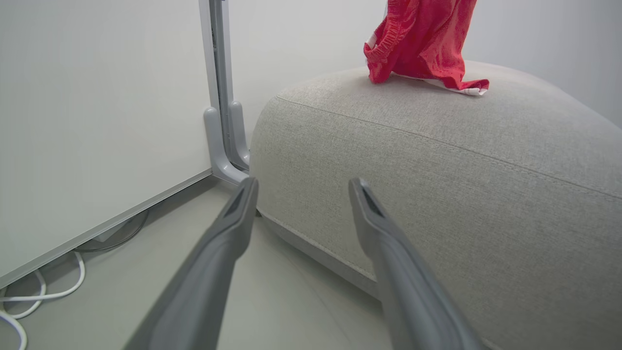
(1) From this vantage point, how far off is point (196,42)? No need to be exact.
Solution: About 0.48m from the camera.
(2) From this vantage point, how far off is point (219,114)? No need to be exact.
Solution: About 0.61m from the camera.
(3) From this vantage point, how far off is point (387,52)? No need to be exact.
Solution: About 0.32m from the camera.
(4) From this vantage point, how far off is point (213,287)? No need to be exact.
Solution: About 0.06m from the camera.
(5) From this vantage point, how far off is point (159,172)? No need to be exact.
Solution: About 0.51m from the camera.
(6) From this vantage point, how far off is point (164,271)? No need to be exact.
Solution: About 0.46m from the camera.
